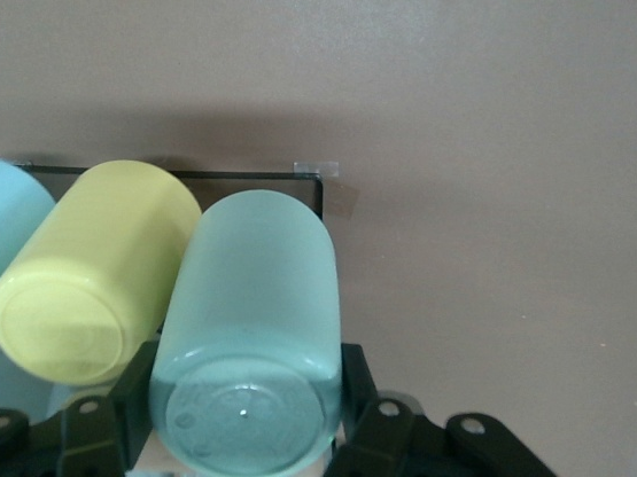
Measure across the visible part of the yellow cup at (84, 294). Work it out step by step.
Physical size ≈ 9.9 cm
Edge pixels: (28, 370), (173, 177)
Apparent size = √((173 − 28)² + (370 − 177)²) = 241 px
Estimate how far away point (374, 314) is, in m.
0.337
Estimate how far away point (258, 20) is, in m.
0.276
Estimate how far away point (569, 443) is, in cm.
37.1
